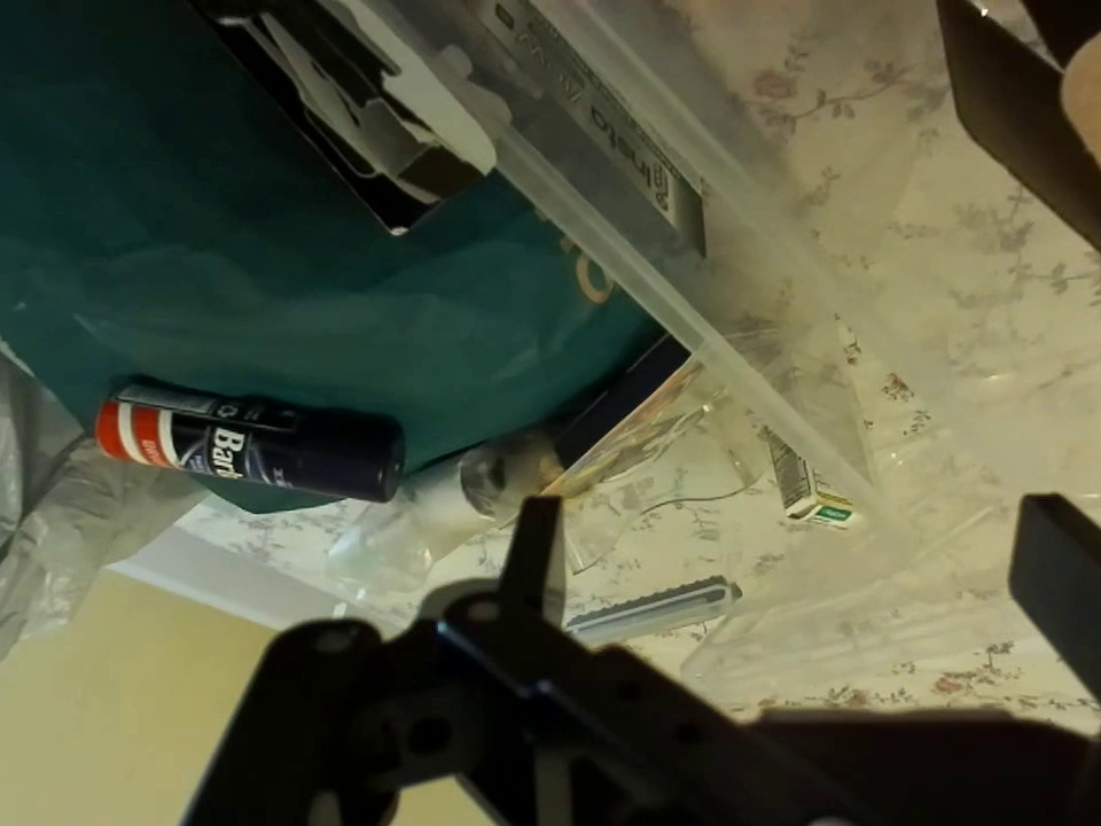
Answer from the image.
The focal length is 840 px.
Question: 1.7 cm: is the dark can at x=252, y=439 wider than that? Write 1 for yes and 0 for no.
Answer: 1

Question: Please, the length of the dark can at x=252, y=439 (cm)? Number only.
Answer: 12.9

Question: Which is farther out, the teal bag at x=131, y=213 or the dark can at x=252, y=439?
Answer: dark can

